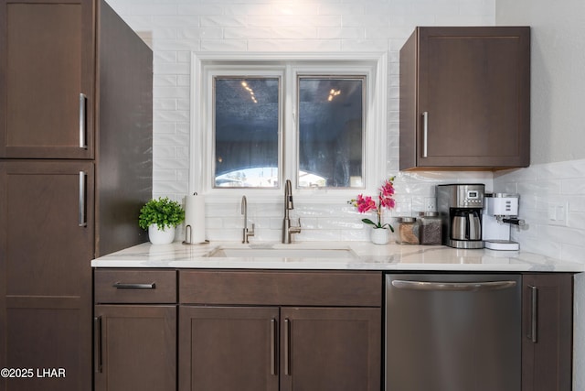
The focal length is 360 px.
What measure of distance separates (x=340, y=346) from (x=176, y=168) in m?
1.46

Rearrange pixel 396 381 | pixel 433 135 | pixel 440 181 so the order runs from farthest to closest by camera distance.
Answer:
pixel 440 181 → pixel 433 135 → pixel 396 381

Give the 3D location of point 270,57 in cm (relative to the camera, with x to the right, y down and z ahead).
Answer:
(-14, -88, 228)

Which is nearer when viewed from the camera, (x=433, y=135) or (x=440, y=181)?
(x=433, y=135)

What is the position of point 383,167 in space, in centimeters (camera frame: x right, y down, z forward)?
(58, -18, 227)

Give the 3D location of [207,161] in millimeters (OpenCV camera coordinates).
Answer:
(-565, -224, 2363)

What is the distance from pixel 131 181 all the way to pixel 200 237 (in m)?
0.51

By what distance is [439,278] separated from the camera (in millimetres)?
1599

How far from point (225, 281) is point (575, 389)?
164 centimetres

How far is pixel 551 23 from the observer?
5.66 ft

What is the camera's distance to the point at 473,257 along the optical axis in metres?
1.73

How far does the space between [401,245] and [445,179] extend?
1.73 feet

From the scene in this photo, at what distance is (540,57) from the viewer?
5.92 ft

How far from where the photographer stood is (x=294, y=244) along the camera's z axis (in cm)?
221

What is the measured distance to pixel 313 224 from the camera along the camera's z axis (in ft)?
7.54

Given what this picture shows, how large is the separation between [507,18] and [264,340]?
2.24 meters

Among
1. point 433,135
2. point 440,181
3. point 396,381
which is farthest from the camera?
point 440,181

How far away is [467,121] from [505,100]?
0.73 ft

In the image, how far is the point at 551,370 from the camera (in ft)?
5.22

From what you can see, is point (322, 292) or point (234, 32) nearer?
point (322, 292)

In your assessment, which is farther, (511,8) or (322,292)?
(511,8)

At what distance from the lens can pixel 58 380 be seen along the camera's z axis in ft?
5.44

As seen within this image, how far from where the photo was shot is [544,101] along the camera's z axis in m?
1.78
